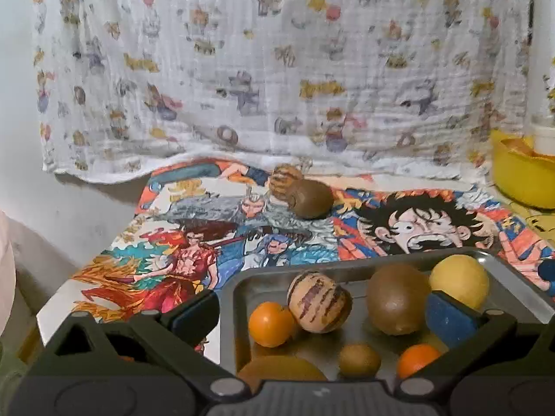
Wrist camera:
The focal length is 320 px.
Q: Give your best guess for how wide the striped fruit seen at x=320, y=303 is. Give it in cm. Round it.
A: 5
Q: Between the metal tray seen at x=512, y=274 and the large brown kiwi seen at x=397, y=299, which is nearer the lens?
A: large brown kiwi
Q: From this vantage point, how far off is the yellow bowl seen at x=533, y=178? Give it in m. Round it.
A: 0.45
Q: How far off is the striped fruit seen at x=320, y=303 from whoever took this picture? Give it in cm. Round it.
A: 23
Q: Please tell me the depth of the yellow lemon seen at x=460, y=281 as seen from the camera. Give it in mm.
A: 246
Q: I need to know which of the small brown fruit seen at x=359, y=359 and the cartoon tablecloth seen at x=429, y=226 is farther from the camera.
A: cartoon tablecloth
